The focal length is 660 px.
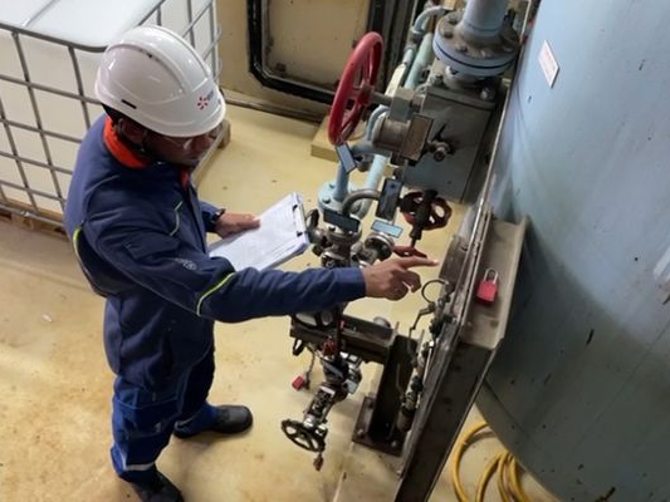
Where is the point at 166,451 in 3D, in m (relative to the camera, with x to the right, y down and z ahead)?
(-0.40, 0.48, 1.59)

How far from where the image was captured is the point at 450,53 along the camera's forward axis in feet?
3.49

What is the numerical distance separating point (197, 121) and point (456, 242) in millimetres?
437

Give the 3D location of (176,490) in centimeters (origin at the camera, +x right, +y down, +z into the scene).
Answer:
(-36, 54, 149)

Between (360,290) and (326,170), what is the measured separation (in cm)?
133

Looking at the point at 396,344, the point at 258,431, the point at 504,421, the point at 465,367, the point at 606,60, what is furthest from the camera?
the point at 258,431

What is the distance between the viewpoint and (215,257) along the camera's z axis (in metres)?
1.05

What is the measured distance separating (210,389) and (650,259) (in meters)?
1.22

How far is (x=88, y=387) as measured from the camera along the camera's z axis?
5.47 feet

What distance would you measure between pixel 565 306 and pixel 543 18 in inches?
15.5

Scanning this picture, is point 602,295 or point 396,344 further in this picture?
point 396,344

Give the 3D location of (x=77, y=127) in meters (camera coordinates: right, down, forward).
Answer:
(-0.68, -0.33, 1.75)

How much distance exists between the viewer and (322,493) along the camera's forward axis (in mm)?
1529

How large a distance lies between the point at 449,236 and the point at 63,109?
1.18 meters

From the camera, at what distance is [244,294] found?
1.02 m

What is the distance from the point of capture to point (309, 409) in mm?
1395

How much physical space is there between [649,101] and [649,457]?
487mm

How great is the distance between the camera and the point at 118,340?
3.99 feet

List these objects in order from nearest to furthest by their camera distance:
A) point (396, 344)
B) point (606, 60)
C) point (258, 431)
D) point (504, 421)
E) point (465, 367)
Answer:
point (606, 60) < point (465, 367) < point (504, 421) < point (396, 344) < point (258, 431)

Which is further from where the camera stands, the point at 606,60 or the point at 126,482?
the point at 126,482

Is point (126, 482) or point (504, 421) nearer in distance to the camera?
point (504, 421)

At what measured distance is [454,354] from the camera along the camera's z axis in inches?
31.8

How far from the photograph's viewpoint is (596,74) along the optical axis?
28.1 inches
